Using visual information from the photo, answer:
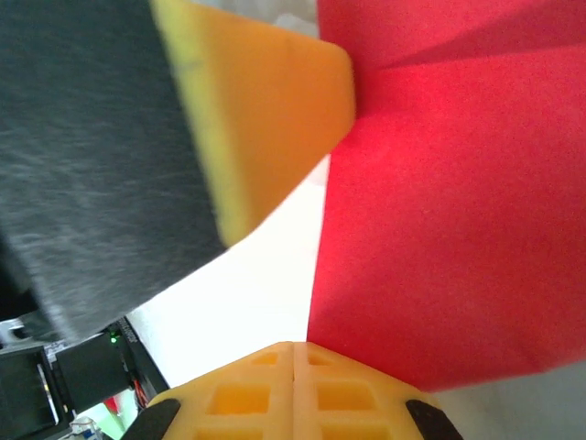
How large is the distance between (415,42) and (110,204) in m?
0.059

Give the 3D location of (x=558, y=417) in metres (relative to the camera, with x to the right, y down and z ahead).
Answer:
(0.046, 0.034, 0.062)

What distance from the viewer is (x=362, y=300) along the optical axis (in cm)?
8.6

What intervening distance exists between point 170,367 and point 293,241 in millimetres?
231

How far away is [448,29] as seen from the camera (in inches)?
2.41

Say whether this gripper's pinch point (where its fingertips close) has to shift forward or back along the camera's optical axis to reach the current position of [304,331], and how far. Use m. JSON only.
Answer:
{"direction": "forward", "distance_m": 0.024}

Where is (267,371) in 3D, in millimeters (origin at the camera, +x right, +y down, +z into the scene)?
(-5, 30, 73)

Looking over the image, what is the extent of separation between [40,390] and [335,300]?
1.200 ft

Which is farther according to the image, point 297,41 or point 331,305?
point 331,305

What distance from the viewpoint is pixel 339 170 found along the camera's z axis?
8.5 centimetres

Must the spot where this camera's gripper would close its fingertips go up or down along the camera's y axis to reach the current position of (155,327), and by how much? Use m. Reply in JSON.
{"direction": "down", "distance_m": 0.049}

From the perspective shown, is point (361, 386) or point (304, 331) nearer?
point (361, 386)

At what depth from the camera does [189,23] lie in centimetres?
4.5

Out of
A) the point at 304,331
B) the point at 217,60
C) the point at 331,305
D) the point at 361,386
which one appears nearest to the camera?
the point at 217,60

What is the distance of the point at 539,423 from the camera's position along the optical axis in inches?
2.55

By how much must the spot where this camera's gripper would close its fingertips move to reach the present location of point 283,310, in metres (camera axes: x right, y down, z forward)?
(-0.004, -0.006, 0.031)

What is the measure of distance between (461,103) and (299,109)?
2.9 cm

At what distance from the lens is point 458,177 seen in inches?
2.62

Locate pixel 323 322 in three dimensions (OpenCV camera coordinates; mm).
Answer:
(8, 25, 93)

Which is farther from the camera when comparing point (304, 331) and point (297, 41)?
point (304, 331)

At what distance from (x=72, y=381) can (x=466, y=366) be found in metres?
0.391

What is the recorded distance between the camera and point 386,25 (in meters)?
0.069

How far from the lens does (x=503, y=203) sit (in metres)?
0.063

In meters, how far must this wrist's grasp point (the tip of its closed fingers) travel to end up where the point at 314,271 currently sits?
0.025

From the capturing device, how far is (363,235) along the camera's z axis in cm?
8.4

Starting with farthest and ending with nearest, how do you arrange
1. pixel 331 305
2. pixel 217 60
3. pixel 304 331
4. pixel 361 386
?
1. pixel 304 331
2. pixel 331 305
3. pixel 361 386
4. pixel 217 60

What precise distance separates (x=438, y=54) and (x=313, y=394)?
6.5 cm
